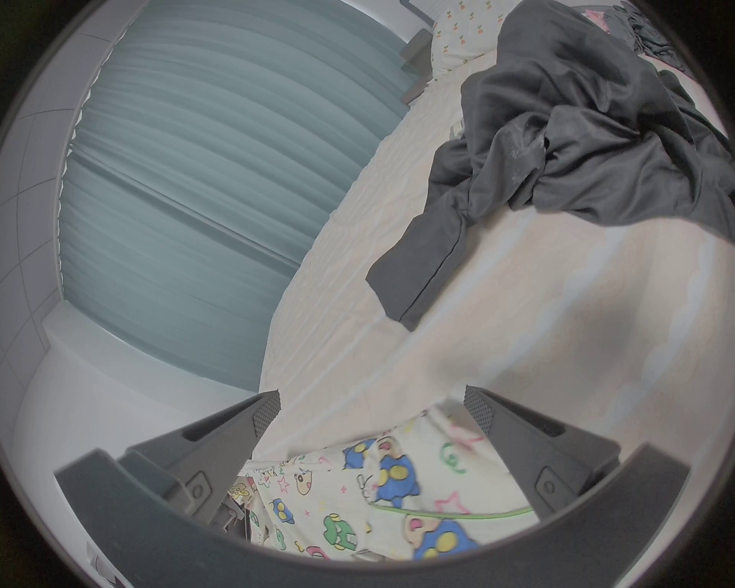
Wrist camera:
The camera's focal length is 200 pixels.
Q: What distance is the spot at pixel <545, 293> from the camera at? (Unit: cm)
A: 11.4
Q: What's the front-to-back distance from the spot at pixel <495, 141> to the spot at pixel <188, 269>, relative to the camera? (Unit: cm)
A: 102.5
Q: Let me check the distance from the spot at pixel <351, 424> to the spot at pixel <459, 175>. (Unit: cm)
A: 31.7
